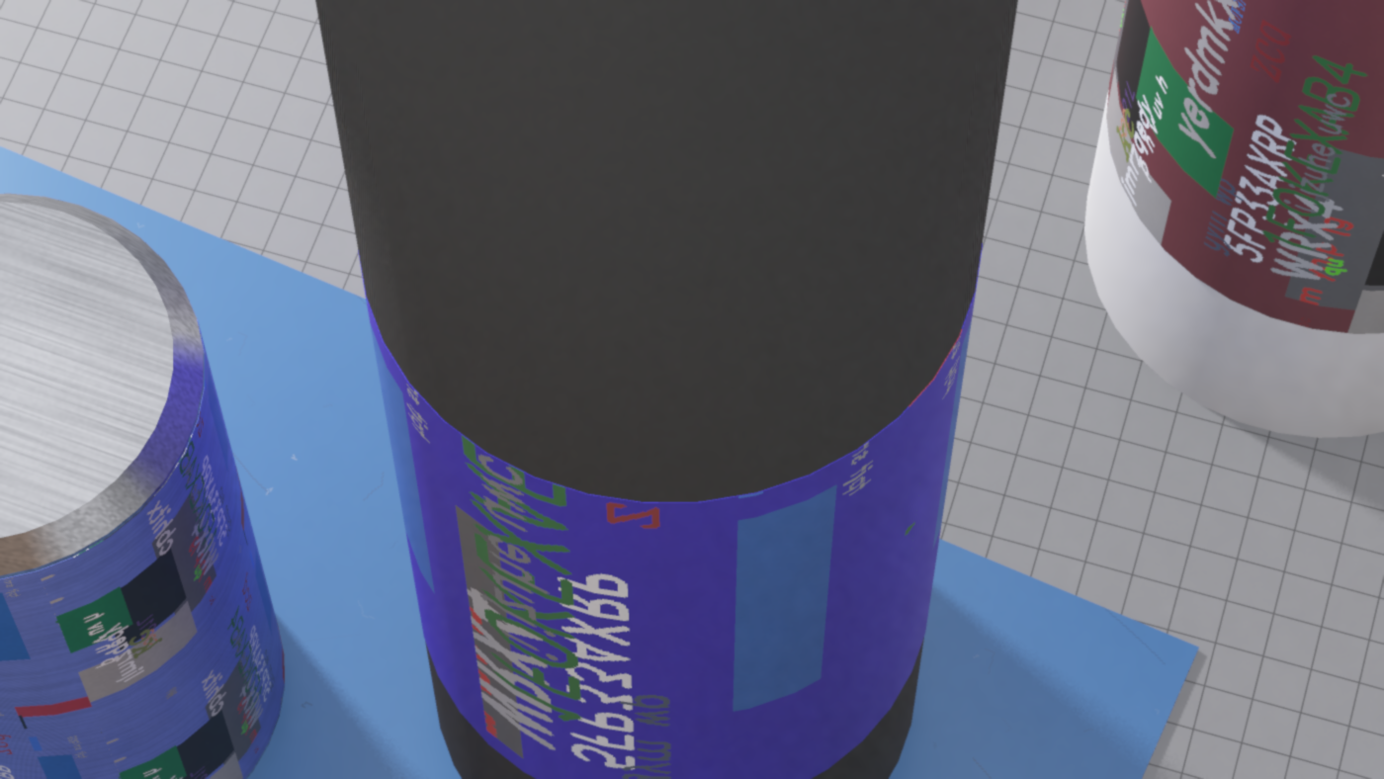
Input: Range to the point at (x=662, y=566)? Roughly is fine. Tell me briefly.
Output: About 469 mm.
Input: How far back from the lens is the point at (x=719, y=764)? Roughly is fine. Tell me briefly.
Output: 535 mm or so.
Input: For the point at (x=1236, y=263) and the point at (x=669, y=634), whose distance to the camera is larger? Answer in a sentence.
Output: I'd go with the point at (x=1236, y=263).
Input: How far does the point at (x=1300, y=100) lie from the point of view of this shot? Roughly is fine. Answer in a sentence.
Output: The camera is 542 mm from the point at (x=1300, y=100).
